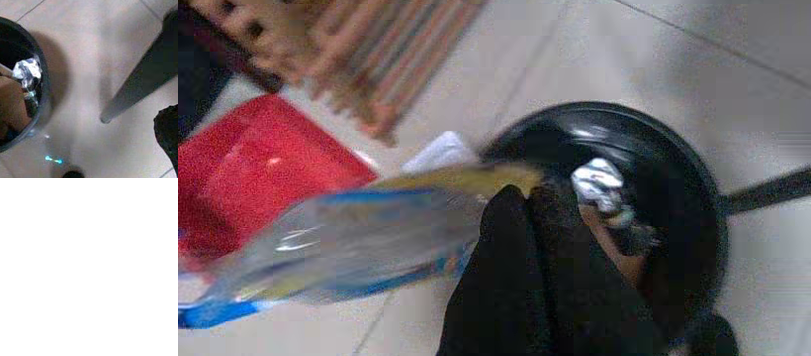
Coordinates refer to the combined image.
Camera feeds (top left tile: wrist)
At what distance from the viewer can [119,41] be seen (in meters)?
0.686

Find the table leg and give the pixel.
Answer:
(144,80)

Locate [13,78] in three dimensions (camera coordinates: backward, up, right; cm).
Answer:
(-56.1, 2.3, -16.5)

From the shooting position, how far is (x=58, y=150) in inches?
25.18

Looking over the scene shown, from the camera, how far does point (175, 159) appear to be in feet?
0.305

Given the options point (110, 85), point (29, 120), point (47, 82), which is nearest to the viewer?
point (47, 82)

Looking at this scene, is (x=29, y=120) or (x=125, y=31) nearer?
(x=29, y=120)

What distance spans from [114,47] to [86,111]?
0.179 metres

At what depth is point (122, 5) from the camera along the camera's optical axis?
2.302ft

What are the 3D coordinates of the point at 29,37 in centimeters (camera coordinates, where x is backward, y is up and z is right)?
(-45.1, 9.1, -10.4)

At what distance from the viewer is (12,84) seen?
555 mm

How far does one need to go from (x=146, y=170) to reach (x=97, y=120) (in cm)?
16.0

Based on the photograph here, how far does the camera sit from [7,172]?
0.630m

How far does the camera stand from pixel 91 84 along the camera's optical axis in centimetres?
66.8

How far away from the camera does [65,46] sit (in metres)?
0.690

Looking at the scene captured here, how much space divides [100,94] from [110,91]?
24mm

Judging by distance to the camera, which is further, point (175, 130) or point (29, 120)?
point (29, 120)

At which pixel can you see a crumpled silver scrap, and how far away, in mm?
(26,72), 558 mm

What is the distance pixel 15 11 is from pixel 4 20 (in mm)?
270
